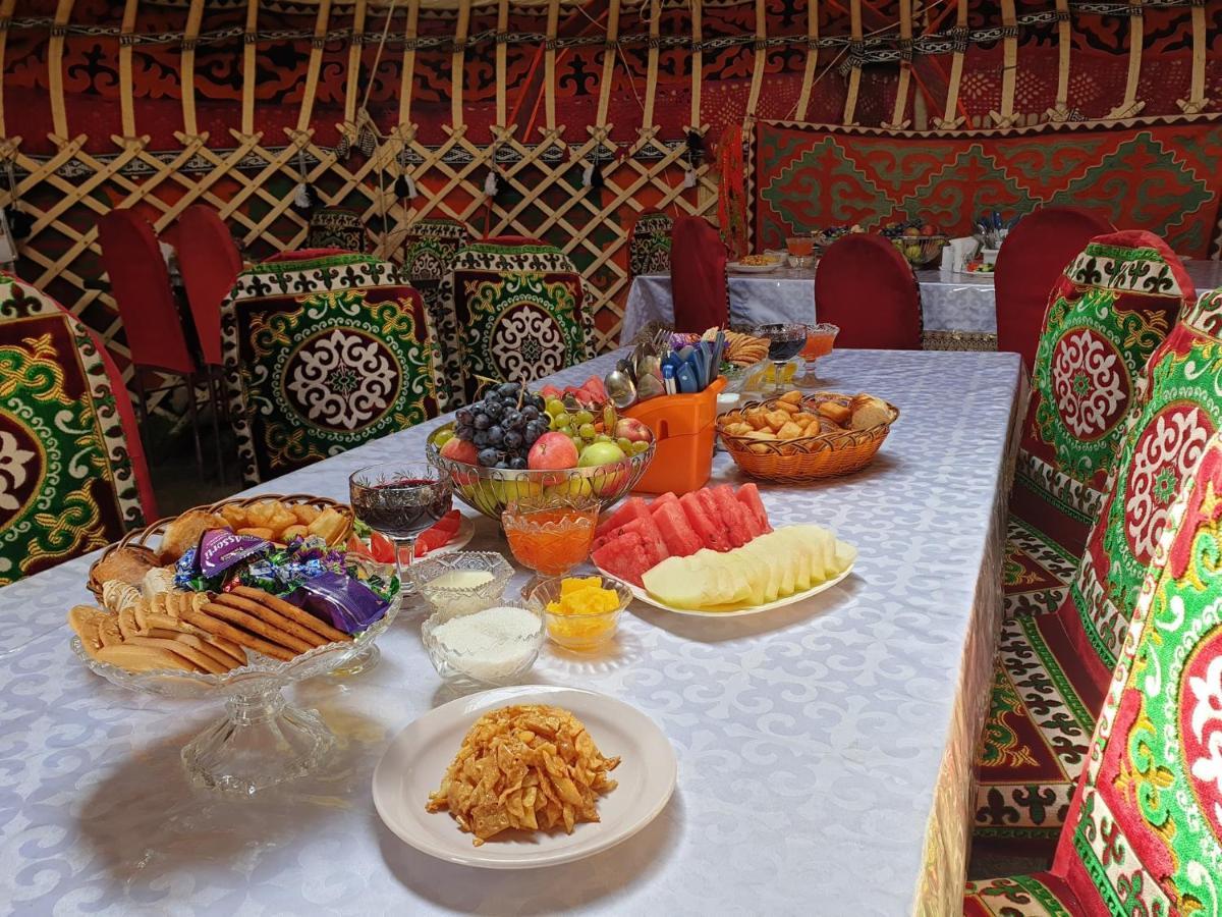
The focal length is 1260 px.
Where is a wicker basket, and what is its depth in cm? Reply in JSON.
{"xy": [216, 506], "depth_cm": 120.9}
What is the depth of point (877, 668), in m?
1.004
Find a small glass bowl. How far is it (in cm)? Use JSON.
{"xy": [479, 662], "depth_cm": 97.8}
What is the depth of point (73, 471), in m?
1.468
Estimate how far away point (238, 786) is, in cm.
87.7
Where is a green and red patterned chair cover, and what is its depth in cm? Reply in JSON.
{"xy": [1086, 403], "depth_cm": 164.6}
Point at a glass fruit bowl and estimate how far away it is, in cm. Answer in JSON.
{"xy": [252, 711], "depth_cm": 91.2}
